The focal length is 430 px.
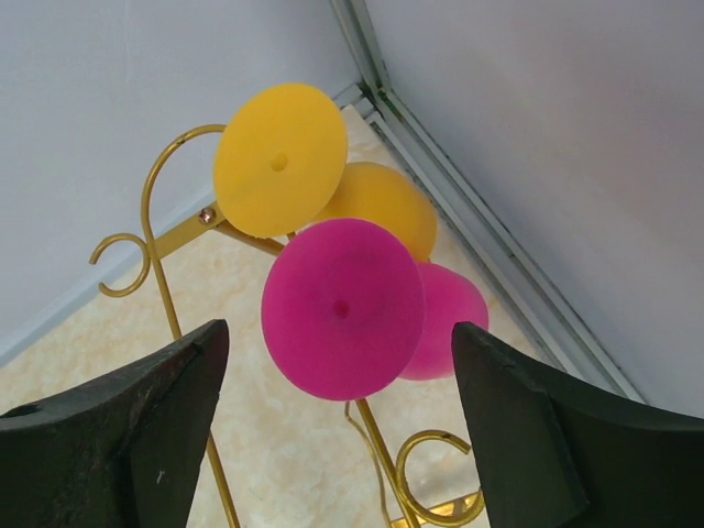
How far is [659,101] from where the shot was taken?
0.609ft

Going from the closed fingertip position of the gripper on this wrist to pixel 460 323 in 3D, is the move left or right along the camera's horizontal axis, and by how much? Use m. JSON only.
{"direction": "right", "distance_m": 0.038}

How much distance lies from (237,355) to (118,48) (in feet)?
1.221

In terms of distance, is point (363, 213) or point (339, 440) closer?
point (363, 213)

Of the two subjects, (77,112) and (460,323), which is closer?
(460,323)

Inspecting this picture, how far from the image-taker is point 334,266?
18.1 cm

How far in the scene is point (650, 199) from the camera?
23.5 centimetres

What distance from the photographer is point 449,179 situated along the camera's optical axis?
571mm

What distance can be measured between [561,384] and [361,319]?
0.095 metres

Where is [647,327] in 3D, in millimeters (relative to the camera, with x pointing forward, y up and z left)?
(338, -47, -235)

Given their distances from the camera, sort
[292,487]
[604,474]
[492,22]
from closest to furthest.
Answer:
1. [604,474]
2. [492,22]
3. [292,487]

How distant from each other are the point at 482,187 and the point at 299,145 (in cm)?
37.4

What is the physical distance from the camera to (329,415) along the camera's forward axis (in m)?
0.515

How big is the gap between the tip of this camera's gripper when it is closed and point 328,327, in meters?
0.031

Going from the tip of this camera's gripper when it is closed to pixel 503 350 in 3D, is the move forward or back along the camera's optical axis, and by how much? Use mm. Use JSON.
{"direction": "back", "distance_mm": 39}

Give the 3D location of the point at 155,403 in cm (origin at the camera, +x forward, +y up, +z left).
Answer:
(8.9, -2.8, 4.1)

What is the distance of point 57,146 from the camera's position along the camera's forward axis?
46.7 centimetres

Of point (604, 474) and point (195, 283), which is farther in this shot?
point (195, 283)

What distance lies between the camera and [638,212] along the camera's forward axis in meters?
0.255

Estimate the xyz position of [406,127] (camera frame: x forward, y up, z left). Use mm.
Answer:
(606, 198, -77)

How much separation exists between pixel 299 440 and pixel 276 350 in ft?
1.249

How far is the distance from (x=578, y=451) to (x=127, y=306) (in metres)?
0.679

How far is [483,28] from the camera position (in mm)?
285

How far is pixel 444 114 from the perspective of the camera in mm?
484

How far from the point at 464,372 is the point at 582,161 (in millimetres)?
213

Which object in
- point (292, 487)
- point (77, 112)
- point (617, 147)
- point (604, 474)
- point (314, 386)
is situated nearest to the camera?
point (604, 474)

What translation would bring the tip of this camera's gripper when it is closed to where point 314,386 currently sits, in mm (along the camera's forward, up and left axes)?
(23, -27, 11)
